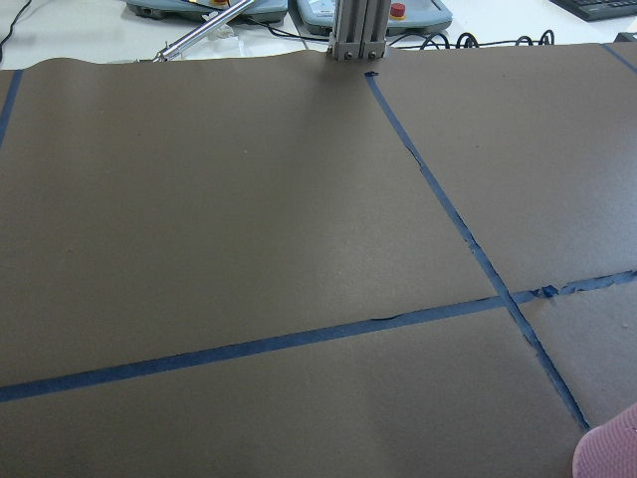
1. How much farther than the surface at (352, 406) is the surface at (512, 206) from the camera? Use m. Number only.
0.140
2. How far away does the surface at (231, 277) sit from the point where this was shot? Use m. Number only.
0.354
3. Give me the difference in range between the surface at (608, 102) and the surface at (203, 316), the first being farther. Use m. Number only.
0.254
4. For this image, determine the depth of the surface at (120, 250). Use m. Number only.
0.363
